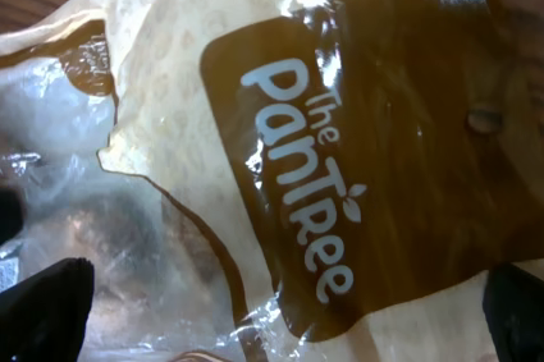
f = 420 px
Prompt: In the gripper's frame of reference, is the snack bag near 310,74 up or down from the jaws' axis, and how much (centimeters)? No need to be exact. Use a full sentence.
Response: The gripper's vertical error to the snack bag near 310,74, expressed in its own frame, is 4 cm up.

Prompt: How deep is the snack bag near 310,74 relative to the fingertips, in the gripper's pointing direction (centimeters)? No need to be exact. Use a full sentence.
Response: The forward distance from the fingertips along the tool axis to the snack bag near 310,74 is 2 cm.

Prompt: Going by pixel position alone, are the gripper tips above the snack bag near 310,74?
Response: No.

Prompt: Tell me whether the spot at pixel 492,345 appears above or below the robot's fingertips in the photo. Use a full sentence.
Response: In the photo, the spot at pixel 492,345 is below the robot's fingertips.

